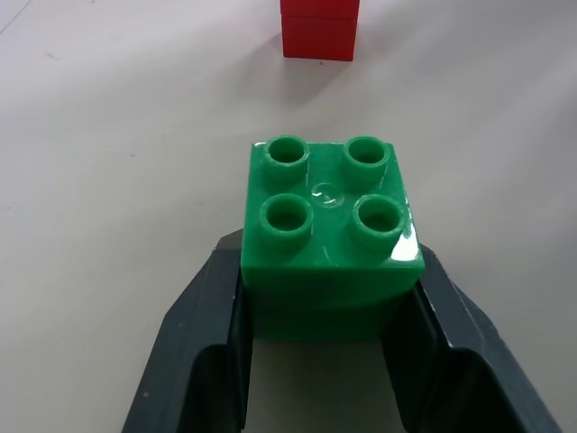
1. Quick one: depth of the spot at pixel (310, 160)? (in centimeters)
Somewhere near 7.9 centimeters.
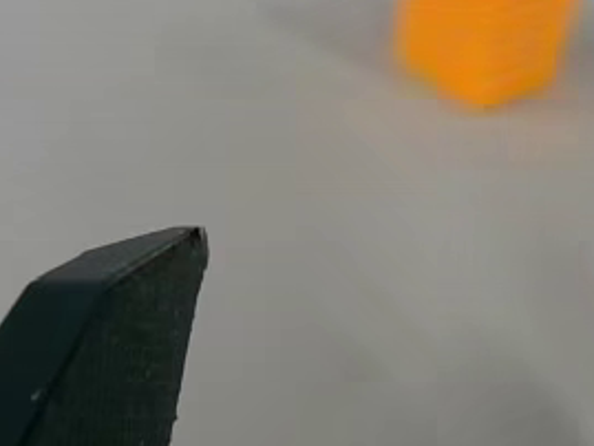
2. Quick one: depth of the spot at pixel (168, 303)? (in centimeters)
Somewhere near 9.3 centimeters.
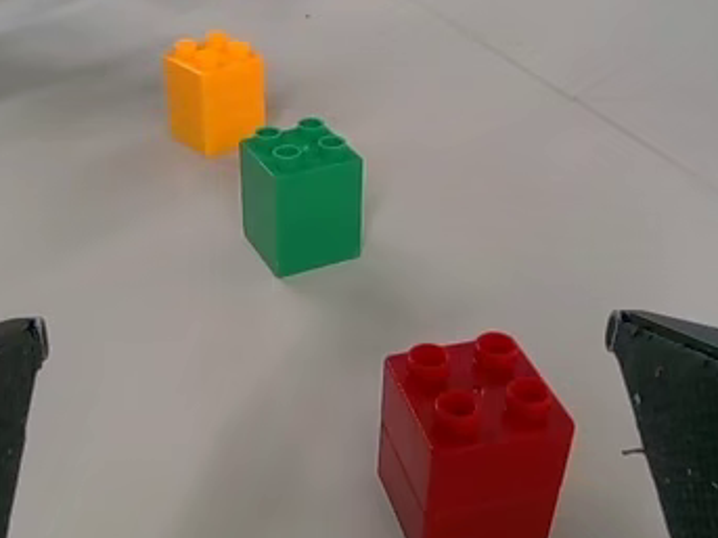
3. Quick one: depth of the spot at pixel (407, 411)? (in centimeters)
Somewhere near 17.9 centimeters.
